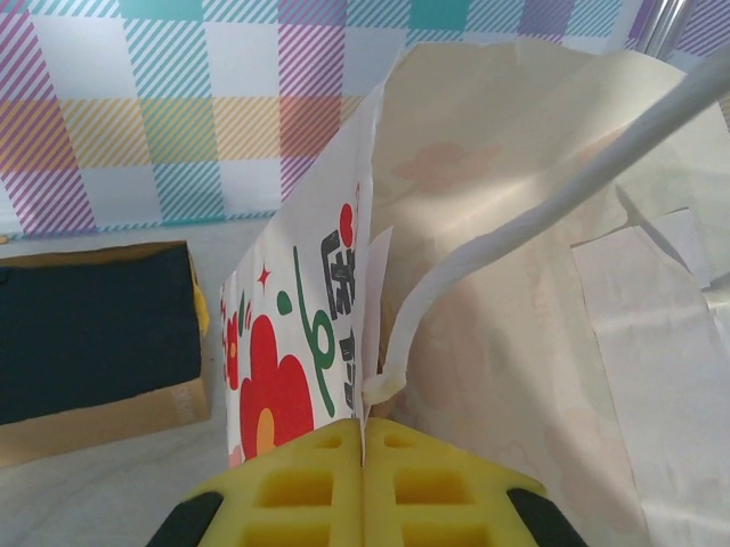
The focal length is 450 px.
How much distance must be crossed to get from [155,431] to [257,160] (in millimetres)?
402

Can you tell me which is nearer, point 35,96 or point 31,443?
point 31,443

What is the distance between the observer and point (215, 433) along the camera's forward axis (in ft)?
1.268

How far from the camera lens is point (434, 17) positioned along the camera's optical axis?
604mm

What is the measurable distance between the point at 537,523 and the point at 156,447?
38.7cm

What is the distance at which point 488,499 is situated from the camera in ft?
0.199

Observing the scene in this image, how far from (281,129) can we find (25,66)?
296mm

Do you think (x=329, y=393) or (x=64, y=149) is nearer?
(x=329, y=393)

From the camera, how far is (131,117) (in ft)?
1.836

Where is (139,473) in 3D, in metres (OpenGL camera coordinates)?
(-0.175, -0.158, -0.354)

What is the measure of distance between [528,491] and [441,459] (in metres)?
0.014

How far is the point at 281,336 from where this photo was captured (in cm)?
11.3

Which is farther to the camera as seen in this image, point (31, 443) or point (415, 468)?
point (31, 443)

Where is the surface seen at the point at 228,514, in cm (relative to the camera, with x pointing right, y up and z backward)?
(-1.7, -3.1, -5.8)

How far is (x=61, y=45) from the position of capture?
49.3 centimetres

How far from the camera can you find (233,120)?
0.602 m

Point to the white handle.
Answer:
[513, 228]

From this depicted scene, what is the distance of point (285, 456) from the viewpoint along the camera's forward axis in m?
0.074
